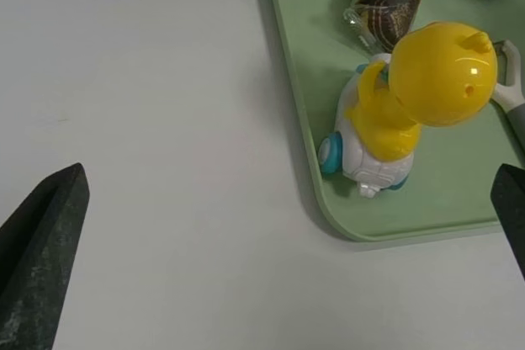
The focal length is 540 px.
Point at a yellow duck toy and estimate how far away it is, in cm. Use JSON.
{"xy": [435, 92], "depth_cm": 26.6}
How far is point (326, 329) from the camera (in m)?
0.322
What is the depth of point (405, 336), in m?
0.338
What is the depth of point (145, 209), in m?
0.309
